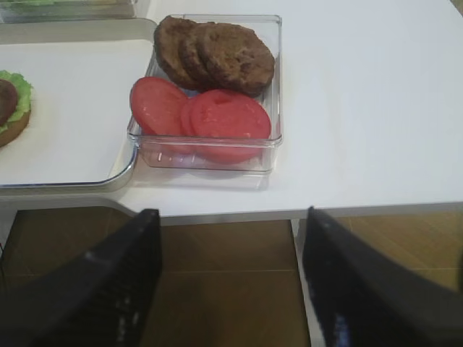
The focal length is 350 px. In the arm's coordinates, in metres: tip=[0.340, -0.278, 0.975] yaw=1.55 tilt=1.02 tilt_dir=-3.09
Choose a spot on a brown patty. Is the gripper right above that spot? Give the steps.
Brown patty: at (239, 61)
Where the gripper would land: (255, 331)
Gap right in the image: about -0.005 m
Gap up in the image: about 0.255 m
Image right, in the arm's axes = (cos(yaw), sin(yaw)) = (cos(1.55), sin(1.55)) = (0.021, 1.000)
Image up, in the arm's axes = (-sin(yaw), cos(yaw)) = (-1.000, 0.021)
Move = gap right * image right + gap up * image up = -0.005 * (0.021, 1.000) + 0.255 * (-1.000, 0.021) = (-0.255, 0.000) m
New position = tip + move = (0.340, -0.278) + (-0.255, 0.000) = (0.085, -0.278) m
Length of the move = sqrt((-0.255)^2 + 0.000^2) = 0.255 m
Lined up (within 0.02 m)? 0.255 >= 0.02, so no
